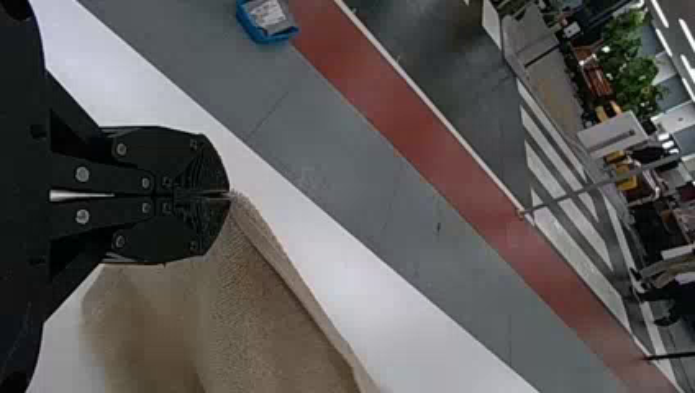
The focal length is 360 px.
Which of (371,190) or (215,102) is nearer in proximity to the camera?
(215,102)

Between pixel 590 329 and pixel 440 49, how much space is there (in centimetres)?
323.5

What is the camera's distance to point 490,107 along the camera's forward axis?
4267 millimetres

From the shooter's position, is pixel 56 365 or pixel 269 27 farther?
pixel 269 27

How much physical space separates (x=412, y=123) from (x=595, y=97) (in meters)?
7.934

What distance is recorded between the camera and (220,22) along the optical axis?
1729mm

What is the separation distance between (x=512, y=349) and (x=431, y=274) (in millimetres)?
854

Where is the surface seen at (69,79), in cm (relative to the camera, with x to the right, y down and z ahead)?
(-28.5, -11.9, 36.0)

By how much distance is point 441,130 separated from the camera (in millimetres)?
2994

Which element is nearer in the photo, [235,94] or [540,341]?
[235,94]

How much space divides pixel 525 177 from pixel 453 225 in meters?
2.057

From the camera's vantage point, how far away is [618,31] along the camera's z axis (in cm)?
835.8

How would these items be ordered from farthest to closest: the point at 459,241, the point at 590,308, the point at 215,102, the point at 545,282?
1. the point at 590,308
2. the point at 545,282
3. the point at 459,241
4. the point at 215,102

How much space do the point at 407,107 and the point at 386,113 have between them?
0.346m

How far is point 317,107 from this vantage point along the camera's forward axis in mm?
1963

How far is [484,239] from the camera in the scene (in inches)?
104.82

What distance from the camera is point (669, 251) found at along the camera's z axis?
21.560 feet

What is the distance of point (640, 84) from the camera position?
803.3 centimetres

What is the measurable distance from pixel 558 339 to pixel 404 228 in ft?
6.073

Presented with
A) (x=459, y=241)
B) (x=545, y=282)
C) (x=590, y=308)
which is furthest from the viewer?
(x=590, y=308)

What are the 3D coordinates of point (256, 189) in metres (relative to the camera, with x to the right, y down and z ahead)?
(-0.118, -0.008, 0.459)

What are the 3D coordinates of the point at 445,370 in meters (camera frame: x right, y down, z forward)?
(0.153, 0.277, 0.556)

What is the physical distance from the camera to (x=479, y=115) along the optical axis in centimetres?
381.9
